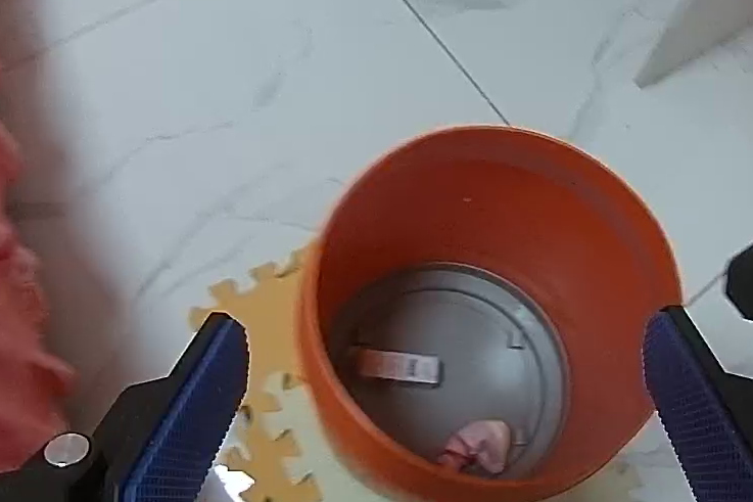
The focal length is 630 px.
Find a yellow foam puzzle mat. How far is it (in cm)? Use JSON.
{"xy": [264, 315], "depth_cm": 59.7}
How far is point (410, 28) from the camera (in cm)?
89.5
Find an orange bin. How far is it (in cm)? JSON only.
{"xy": [499, 172], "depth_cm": 43.2}
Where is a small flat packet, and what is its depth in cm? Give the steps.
Position in the image: (398, 366)
Edge pixels: (354, 363), (442, 373)
Apparent size = √((442 − 354)² + (373 − 363)²) = 89 px
True size ≈ 8.0 cm
Distance from the camera = focal length × true size ÷ apparent size = 630 × 8.0 ÷ 89 = 56.6 cm
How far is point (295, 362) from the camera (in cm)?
57.2
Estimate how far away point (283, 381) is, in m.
0.562
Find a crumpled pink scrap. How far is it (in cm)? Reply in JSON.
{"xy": [478, 445], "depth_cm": 52.5}
